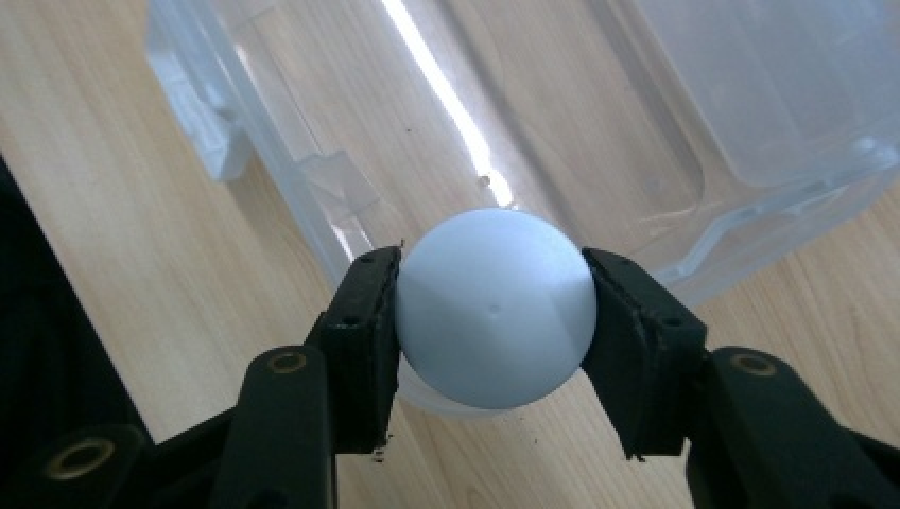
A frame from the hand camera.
how wide would u say the white ball at <495, 281> is
Tell me briefly. -> 1.5in
What's the distance from my viewpoint to the white ball at <495, 281>? Answer in a sentence. -> I'd estimate 3.3in.
